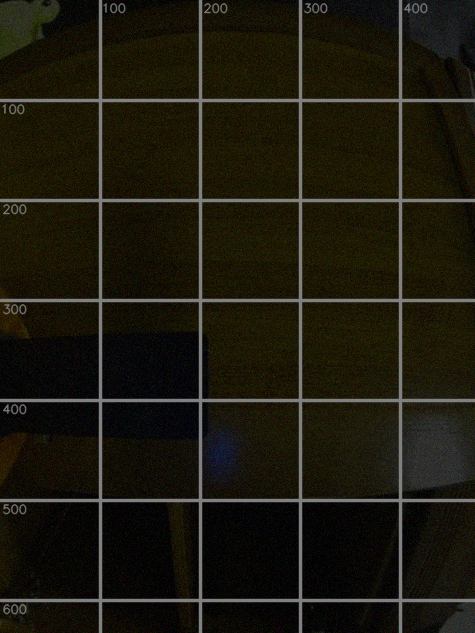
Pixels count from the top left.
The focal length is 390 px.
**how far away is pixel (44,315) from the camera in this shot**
It's about 12.9 cm away.

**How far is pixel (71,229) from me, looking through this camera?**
13.0 cm, roughly.

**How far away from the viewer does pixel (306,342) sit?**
Somewhere near 13.7 cm.

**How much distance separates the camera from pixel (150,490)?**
The depth is 13.4 cm.

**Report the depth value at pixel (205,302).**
Close to 13.4 cm.

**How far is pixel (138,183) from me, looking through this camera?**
Somewhere near 13.1 cm.

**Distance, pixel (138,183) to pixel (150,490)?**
Around 11.7 cm, point to point.

